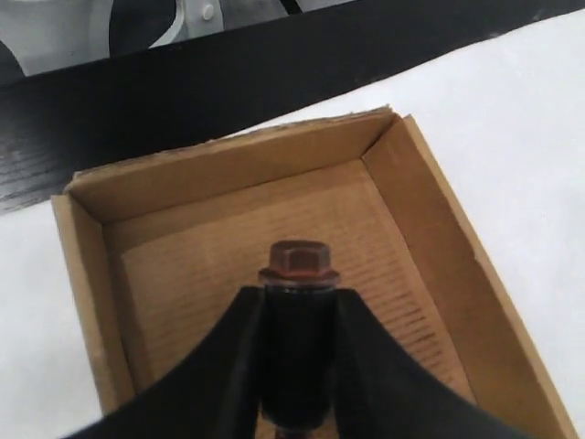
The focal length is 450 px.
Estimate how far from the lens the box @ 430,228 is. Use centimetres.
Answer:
21.3
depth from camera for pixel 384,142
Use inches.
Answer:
8.9
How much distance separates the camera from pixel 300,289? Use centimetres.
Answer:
10.4
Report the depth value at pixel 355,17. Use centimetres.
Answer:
29.2
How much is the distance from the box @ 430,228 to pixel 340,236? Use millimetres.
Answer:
43
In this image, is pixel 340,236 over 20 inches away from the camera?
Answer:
no
